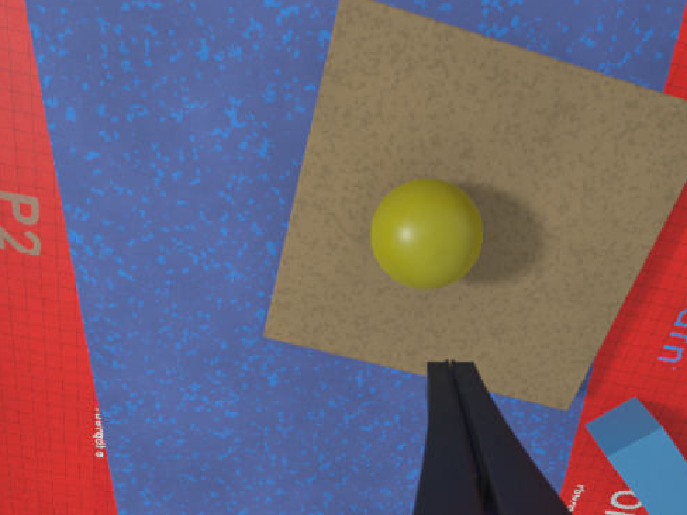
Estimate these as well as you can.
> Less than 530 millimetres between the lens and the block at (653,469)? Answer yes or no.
Yes.
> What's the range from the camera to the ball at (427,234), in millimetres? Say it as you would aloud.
One hundred fifty-two millimetres.
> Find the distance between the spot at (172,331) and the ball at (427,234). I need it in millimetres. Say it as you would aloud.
One hundred fifty-seven millimetres.
